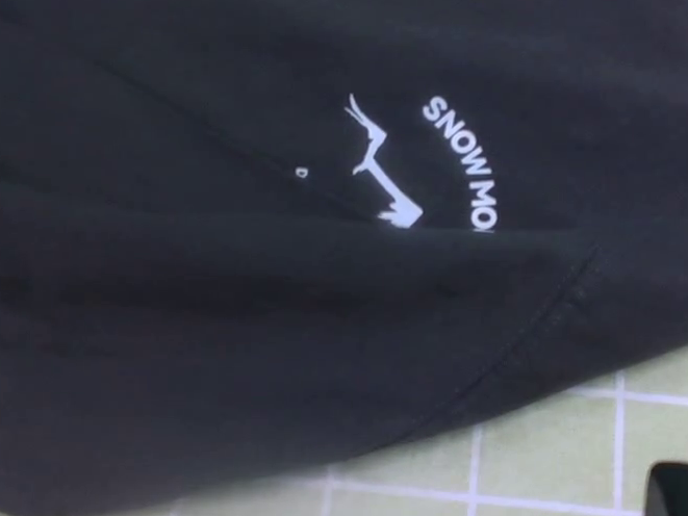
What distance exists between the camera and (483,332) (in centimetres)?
32.4

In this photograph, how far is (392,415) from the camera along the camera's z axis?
0.318 meters

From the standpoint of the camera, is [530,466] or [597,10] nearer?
[530,466]

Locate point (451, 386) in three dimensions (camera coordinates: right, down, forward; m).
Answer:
(0.036, 0.044, 0.319)

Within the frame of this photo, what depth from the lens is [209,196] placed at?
35.0 centimetres

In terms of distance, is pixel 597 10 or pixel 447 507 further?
pixel 597 10

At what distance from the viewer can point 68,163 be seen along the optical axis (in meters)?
0.358

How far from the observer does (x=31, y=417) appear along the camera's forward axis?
325 mm

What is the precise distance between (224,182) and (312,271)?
48 millimetres

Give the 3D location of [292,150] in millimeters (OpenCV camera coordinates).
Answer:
(-19, -40, 353)

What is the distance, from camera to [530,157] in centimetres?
34.4

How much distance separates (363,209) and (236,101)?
6.5 cm

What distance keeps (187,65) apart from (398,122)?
0.083m

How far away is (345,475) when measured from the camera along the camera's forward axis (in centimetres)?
31.6

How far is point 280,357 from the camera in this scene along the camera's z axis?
327 millimetres

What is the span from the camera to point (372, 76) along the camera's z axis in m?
0.360

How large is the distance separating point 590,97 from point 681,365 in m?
0.106

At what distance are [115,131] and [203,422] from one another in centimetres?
11.5

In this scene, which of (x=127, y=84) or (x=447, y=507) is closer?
(x=447, y=507)

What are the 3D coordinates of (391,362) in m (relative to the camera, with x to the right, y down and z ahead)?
(0.016, 0.036, 0.324)

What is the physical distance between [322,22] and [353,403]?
0.148 metres
